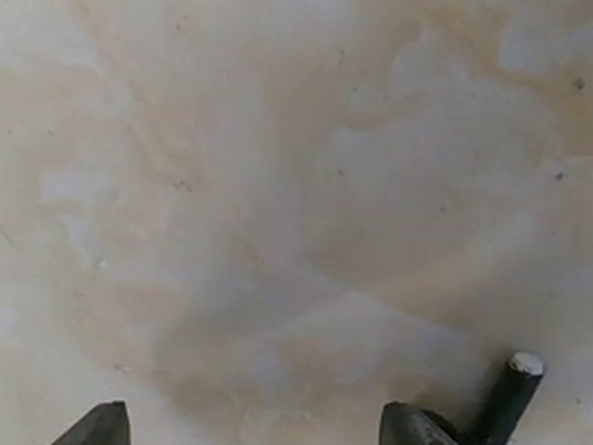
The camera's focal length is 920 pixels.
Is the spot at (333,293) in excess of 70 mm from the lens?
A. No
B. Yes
B
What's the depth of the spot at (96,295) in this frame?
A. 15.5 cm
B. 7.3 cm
A
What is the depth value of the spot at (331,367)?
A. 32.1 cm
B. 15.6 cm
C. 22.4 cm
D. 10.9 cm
B
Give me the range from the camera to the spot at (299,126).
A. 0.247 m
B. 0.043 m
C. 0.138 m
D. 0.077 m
C
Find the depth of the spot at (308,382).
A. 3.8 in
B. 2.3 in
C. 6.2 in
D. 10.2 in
C
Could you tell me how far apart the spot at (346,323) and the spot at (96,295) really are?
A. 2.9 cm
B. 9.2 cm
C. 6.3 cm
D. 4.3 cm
D
